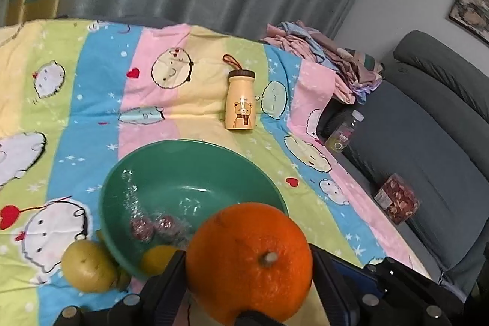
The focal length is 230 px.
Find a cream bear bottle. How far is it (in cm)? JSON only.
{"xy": [240, 100], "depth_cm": 47.4}
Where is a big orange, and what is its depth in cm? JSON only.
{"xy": [253, 235], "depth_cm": 9.5}
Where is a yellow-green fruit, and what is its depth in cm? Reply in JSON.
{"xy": [88, 268], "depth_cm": 16.1}
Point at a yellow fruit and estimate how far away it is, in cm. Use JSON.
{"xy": [157, 258], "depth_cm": 20.1}
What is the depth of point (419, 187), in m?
0.570
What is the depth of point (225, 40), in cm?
47.3
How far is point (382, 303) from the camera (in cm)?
6.8
